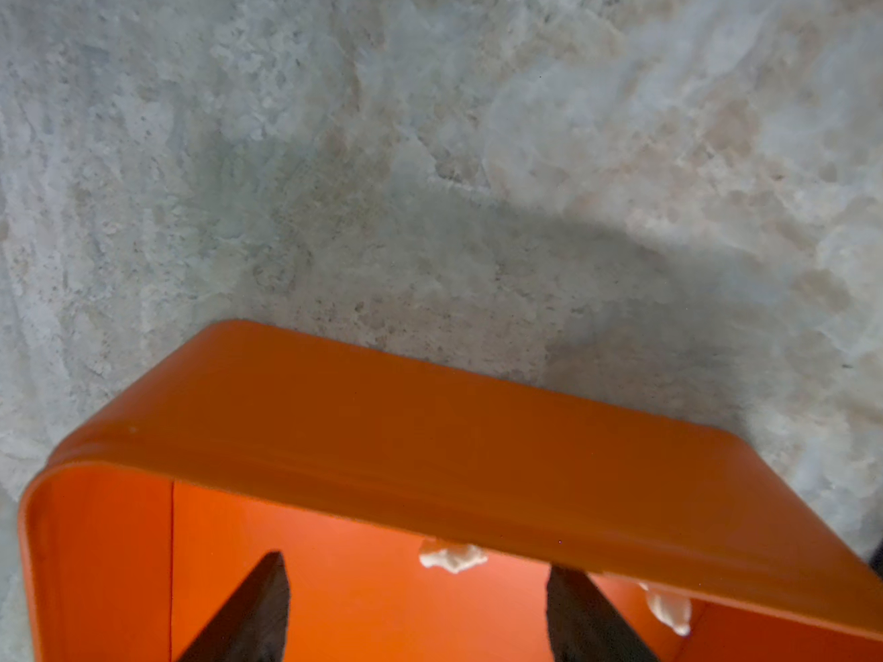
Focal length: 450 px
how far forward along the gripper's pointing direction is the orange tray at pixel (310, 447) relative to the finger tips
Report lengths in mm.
7 mm

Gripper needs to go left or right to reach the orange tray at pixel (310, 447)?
left

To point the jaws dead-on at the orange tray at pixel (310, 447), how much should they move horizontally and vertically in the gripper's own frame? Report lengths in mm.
left 19 mm, up 27 mm

